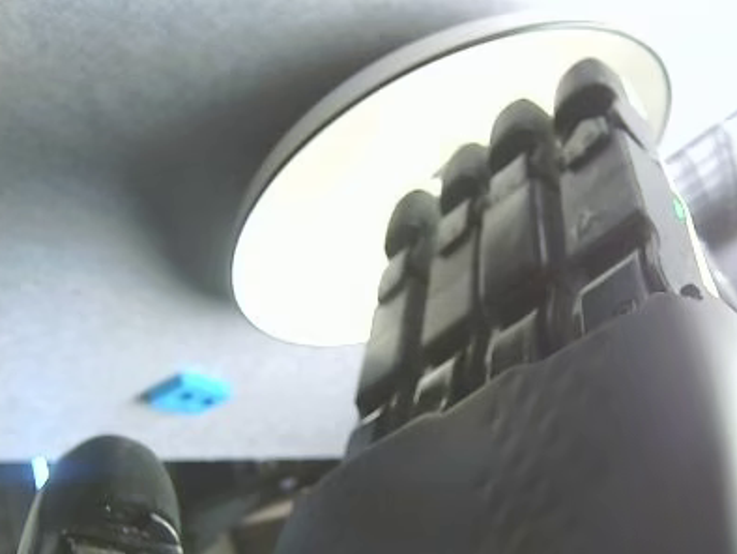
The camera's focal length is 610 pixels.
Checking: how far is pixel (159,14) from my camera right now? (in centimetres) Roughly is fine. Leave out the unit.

17

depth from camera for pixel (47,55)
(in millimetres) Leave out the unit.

162

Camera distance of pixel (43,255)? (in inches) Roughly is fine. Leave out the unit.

9

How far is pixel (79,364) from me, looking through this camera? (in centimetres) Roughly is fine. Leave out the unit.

29

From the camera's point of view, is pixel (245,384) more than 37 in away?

No

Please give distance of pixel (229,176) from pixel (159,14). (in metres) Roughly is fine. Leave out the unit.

0.07

